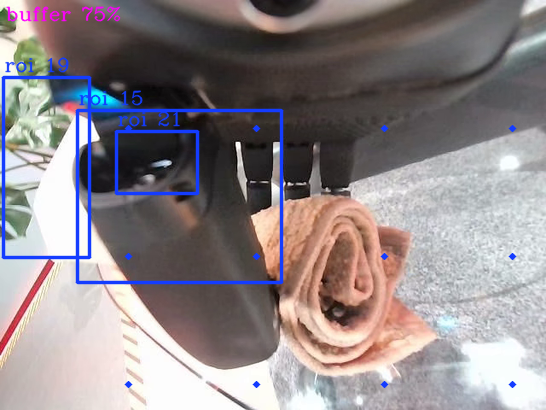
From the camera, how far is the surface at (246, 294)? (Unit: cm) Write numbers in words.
eight centimetres

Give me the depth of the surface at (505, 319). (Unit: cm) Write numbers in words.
thirty-six centimetres

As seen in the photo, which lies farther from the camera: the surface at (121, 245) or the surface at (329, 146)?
the surface at (329, 146)

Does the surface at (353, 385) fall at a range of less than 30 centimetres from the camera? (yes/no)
no

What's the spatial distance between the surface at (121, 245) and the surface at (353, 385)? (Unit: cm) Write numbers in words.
fifty-one centimetres

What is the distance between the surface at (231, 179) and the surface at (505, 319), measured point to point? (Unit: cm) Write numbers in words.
forty-seven centimetres

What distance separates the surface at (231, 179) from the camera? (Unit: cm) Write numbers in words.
seven centimetres

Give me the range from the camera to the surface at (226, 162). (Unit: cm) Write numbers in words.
seven centimetres

